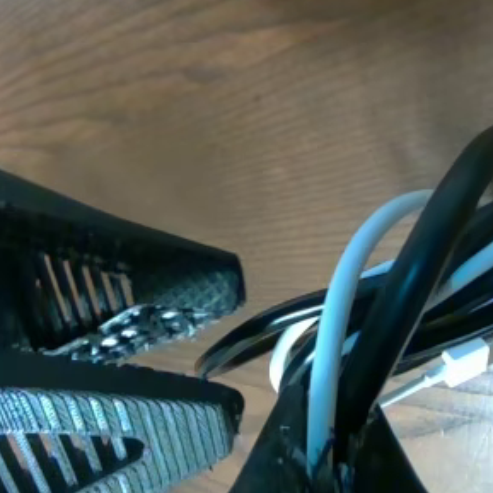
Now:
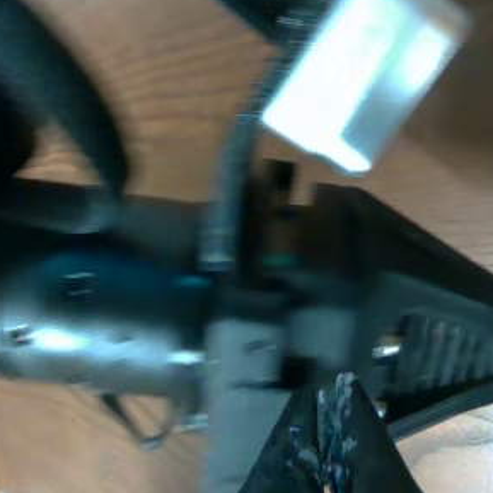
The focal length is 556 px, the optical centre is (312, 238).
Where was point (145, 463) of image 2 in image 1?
hidden
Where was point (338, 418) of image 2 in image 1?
on the gripper
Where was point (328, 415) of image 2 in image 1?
on the gripper
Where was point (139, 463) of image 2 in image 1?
hidden
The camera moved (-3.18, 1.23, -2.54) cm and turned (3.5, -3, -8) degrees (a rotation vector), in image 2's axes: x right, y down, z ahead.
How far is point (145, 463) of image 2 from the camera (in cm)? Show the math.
Match in image 1: hidden, so can't triangulate
Depth ≈ 52.4 cm
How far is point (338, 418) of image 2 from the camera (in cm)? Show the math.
Match in image 1: it moves with the camera, so can't triangulate
Depth ≈ 7.8 cm
